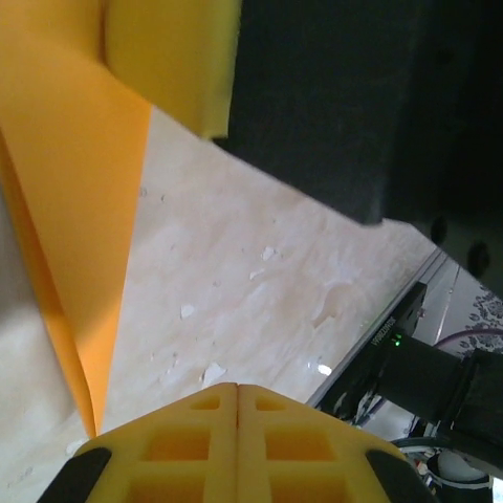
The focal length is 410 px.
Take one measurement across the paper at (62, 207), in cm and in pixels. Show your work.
Real size ≈ 3.4 cm
Edges: (13, 223), (139, 185)
Size in pixels = √((139 − 13)² + (223 − 185)²) = 132 px
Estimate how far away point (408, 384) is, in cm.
34.5
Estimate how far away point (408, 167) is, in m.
0.074
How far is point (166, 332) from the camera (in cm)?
14.3
